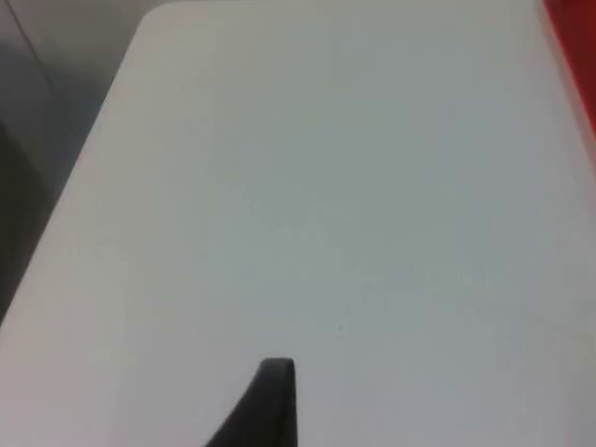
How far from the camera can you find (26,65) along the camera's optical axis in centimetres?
84.7

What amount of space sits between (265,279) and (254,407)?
391 millimetres

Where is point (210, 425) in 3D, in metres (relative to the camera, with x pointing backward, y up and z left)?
(-0.413, -0.132, 0.057)

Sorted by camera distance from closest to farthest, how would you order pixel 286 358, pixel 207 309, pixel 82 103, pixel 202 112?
pixel 286 358, pixel 207 309, pixel 202 112, pixel 82 103

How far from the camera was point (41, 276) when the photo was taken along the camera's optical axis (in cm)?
51.1

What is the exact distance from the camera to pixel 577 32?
0.63m

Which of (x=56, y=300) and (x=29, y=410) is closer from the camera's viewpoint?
(x=29, y=410)

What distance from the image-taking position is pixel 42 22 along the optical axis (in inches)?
31.13

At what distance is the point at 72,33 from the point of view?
80.1cm

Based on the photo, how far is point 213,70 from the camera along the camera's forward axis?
0.67 m

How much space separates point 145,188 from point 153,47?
0.715ft

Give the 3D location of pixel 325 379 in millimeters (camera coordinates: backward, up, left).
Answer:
(-426, -105, -19)

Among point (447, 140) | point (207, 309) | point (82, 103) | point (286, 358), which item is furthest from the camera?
point (82, 103)

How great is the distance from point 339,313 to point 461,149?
7.71 inches

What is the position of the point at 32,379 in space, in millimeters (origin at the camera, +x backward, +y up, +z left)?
(-451, -110, 186)

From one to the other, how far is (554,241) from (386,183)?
14.1cm

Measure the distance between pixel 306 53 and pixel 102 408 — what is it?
1.347 ft

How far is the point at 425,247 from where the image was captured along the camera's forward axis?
0.49 meters

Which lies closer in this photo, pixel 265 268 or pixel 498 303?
pixel 498 303

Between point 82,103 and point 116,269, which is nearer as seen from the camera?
point 116,269

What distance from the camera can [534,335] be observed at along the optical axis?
0.43m

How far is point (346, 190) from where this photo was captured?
1.759 feet

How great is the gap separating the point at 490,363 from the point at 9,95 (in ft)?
2.48
